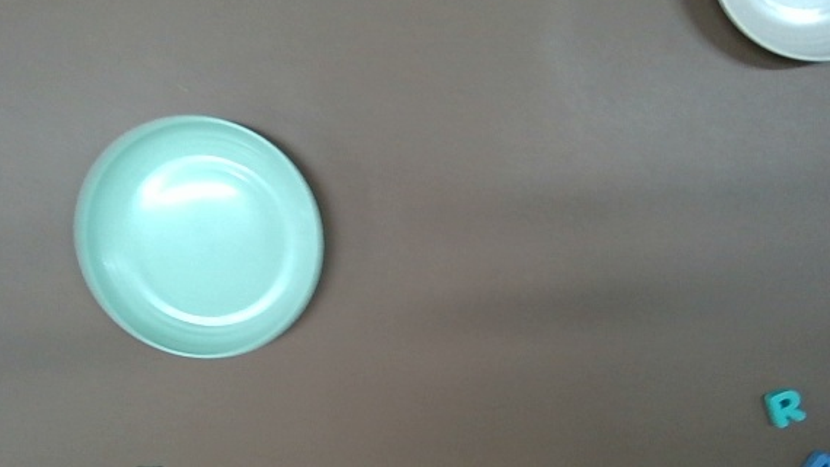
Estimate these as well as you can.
[request] Toward the plate at (200,223), how far does the teal uppercase letter at (782,403) need to go in each camera direction: left/right, up/down, forward/back?
[reply] 52.8 centimetres left / 16.3 centimetres up / 3.8 centimetres back
[request] Is the plate at (200,223) too big across to fit between gripper fingers set to 10 centimetres? True or false?
[reply] True
